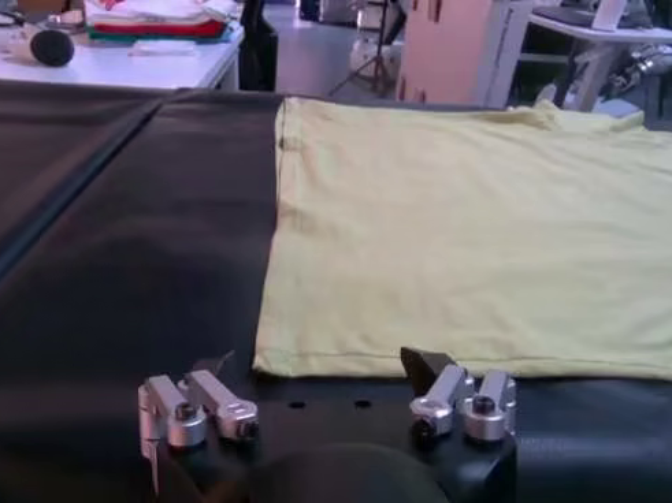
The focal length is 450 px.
The camera sees the point at column 26, row 283 at a depth of 0.285 m.
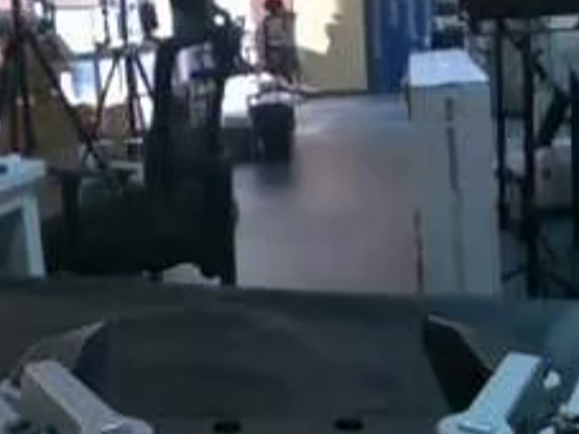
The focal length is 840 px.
The camera sees the point at column 281, row 139 at a depth of 5.432 m.
